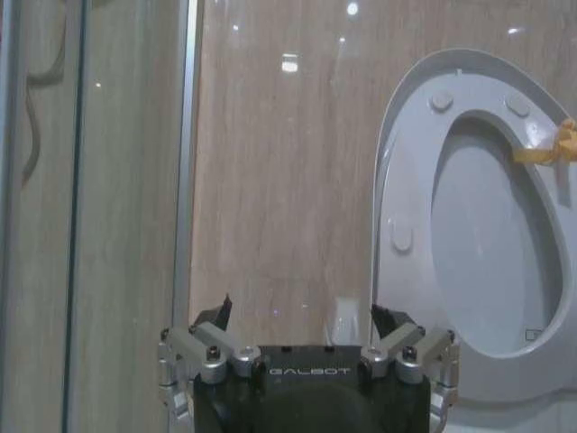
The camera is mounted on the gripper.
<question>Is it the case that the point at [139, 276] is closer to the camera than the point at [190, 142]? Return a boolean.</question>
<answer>True</answer>
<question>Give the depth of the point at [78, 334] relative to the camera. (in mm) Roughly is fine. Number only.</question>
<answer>397</answer>
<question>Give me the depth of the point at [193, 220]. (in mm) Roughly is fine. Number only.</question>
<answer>722</answer>
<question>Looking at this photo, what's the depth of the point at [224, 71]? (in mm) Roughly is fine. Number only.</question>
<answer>744</answer>
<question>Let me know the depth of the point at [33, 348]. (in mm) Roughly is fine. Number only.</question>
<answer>338</answer>
